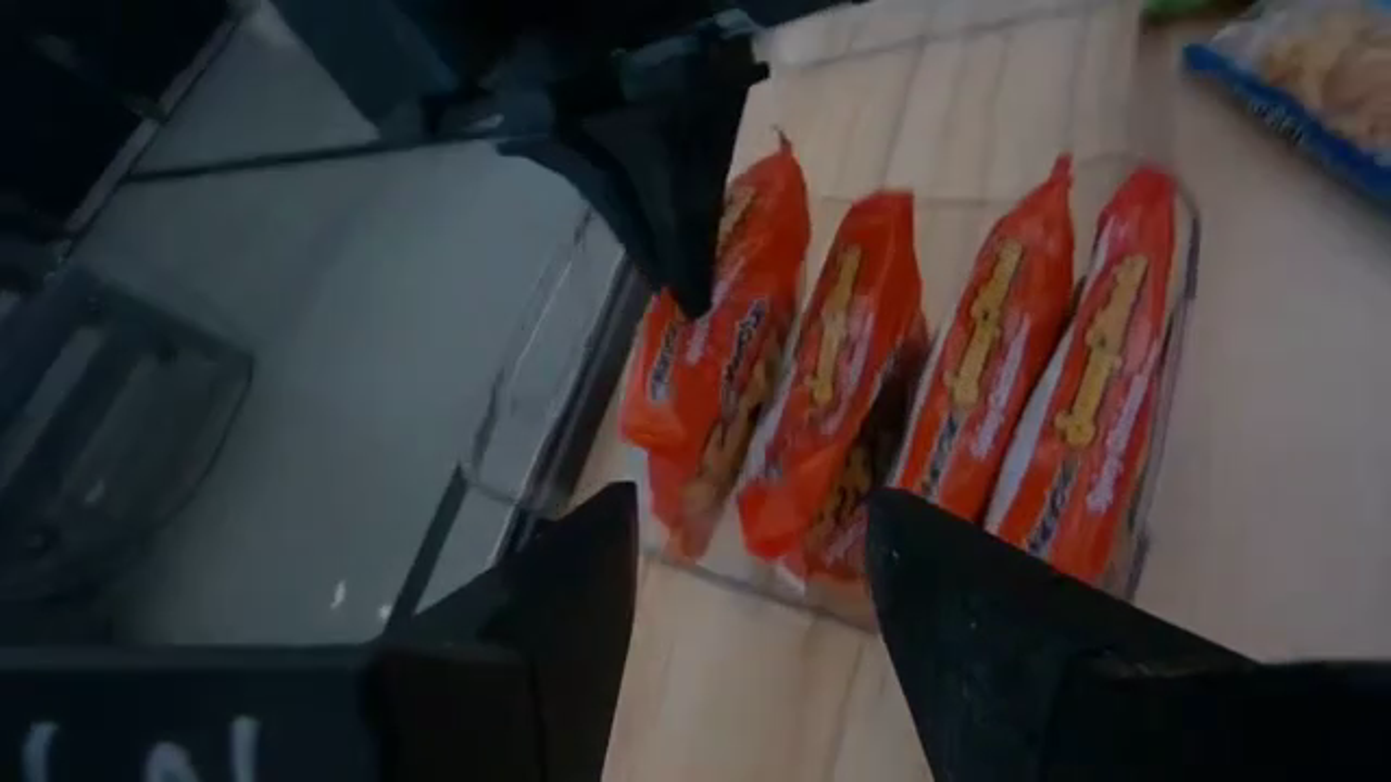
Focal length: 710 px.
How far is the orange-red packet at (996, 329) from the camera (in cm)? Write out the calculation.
Physical span ≈ 3.1 cm
Endpoints: (954, 311), (1050, 353)
Apparent span = √((1050 - 954)² + (353 - 311)²) = 105 px
Distance = focal length × physical span / apparent span = 710 × 3.1 / 105 = 21.0 cm
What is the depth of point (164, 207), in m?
3.269
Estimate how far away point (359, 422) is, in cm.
198.3
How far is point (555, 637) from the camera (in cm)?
6.3
